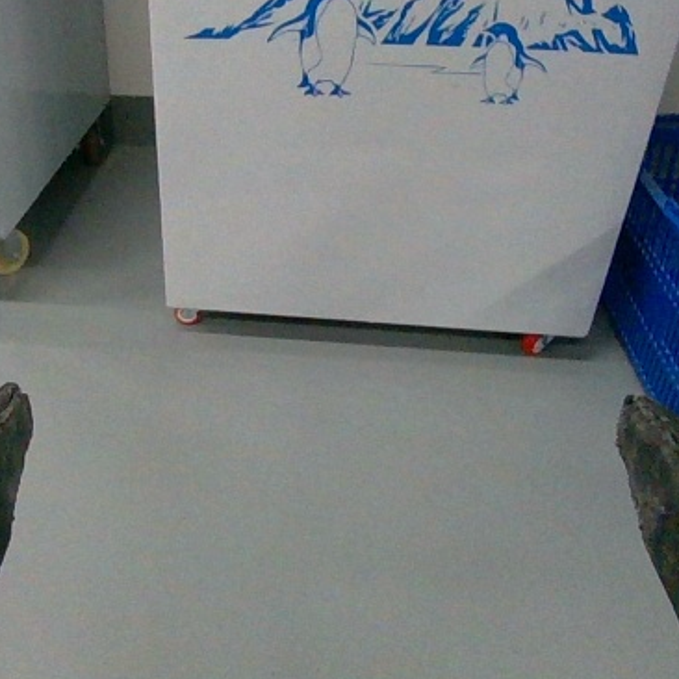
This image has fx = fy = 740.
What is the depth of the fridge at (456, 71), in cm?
71.0
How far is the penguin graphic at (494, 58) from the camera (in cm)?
72.9
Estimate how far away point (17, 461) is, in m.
0.096
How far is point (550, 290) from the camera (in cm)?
83.3
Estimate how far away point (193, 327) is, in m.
0.920
